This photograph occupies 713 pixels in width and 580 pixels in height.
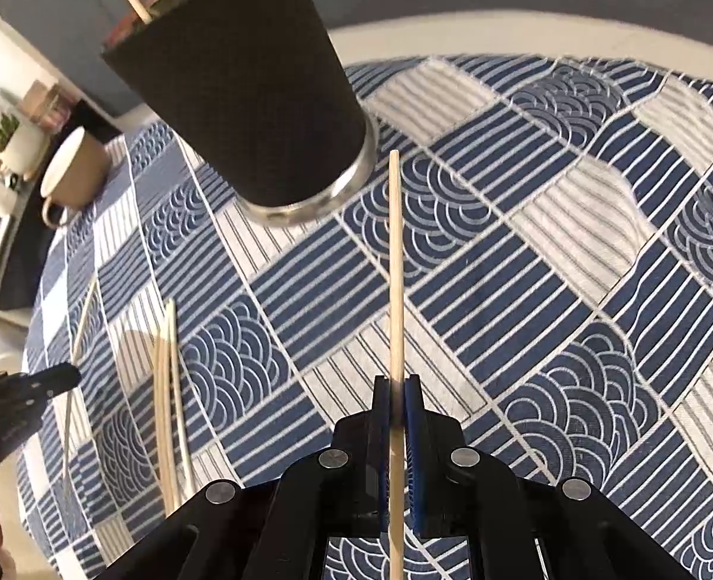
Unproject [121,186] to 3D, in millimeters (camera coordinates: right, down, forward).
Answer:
(-278, -121, 350)

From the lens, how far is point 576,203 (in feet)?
0.594

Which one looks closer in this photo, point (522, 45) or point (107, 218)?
point (522, 45)

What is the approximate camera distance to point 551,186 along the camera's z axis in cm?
19.0

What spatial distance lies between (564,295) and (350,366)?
4.81 inches

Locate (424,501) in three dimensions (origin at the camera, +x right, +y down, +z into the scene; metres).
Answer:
(0.014, 0.045, 0.067)

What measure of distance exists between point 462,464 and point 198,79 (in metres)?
0.173

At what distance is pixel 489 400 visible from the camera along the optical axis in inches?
6.56

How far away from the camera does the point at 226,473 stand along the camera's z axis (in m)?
0.199

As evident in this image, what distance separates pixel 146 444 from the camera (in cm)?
22.6

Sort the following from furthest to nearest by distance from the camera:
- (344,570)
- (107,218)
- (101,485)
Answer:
(107,218) > (101,485) > (344,570)

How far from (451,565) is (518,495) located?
129mm

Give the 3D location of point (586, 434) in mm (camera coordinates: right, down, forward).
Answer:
(112, 72, 143)

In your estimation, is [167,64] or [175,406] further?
[175,406]

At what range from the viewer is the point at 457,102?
23.2 cm

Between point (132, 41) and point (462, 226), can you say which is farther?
point (462, 226)

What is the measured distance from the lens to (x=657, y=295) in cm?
14.9

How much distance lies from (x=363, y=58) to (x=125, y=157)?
31.6 cm

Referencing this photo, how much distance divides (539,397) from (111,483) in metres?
0.334

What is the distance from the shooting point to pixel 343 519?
6.6cm

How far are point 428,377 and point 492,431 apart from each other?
4.3 centimetres

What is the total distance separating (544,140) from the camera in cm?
20.0

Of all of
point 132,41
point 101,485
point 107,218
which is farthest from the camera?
point 107,218
